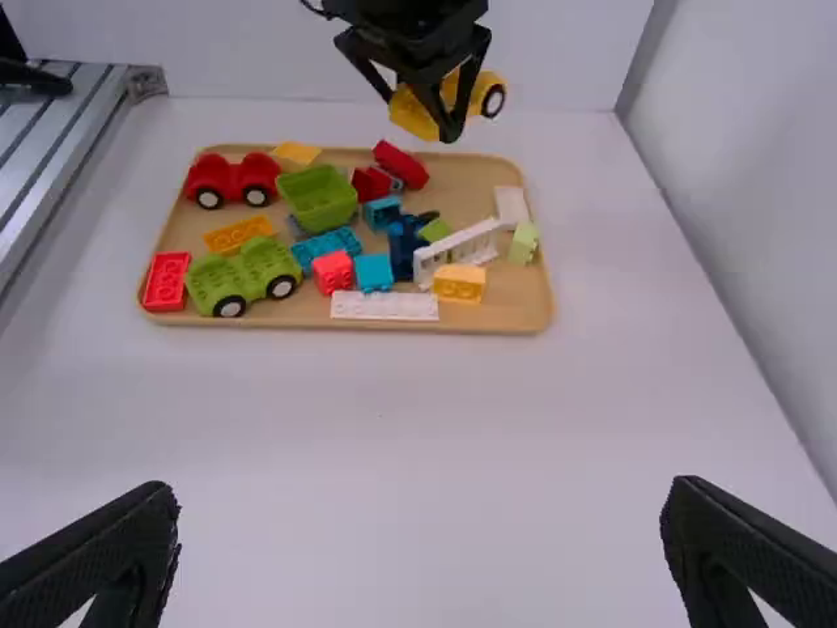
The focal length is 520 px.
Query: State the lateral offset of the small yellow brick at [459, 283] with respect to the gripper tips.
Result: right: 3.4 cm
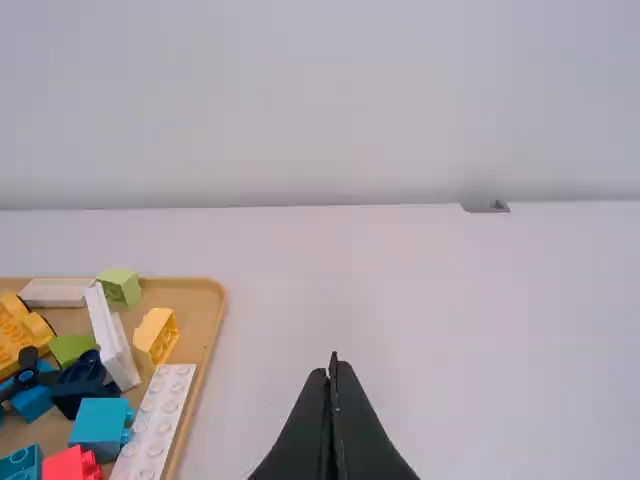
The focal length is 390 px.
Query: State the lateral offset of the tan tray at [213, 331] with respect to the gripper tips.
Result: left: 10.3 cm
